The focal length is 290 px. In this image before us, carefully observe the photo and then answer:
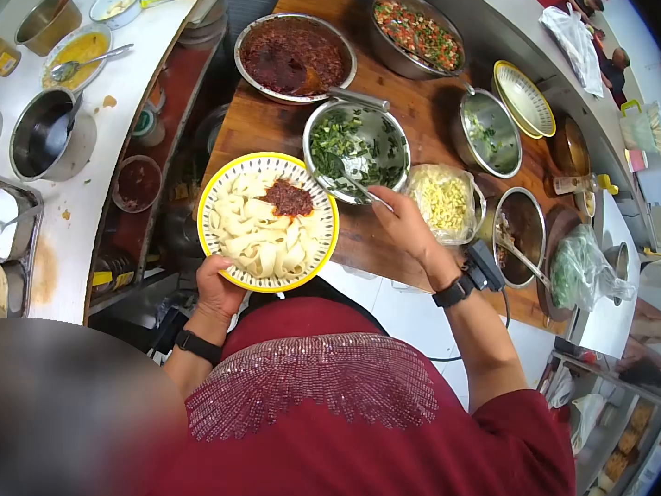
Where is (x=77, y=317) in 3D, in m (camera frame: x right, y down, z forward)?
(-0.354, 0.098, 0.277)

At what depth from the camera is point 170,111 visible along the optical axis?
63.1 cm

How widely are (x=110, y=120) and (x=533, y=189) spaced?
3.026 feet

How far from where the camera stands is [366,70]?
1.614 ft

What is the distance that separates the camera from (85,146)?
0.834 feet

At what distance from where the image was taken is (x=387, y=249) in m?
0.528

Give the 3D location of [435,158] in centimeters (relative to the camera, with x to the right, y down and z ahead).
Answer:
(22.4, -18.5, 54.7)

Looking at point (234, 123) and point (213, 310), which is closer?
point (213, 310)

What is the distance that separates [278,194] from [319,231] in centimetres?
8.3

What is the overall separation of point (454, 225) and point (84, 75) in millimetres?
693

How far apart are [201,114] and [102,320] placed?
2.771 feet

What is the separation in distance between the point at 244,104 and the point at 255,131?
0.054 meters

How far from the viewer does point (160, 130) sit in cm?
59.6

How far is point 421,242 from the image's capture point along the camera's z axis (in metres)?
0.348

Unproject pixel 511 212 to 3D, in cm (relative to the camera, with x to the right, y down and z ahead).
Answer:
(44.0, -8.7, 58.2)

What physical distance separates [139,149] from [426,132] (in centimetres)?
72.4

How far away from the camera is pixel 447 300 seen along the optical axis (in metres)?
0.349

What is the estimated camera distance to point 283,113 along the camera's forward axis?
47.1 centimetres

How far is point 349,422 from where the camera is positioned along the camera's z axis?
168 mm
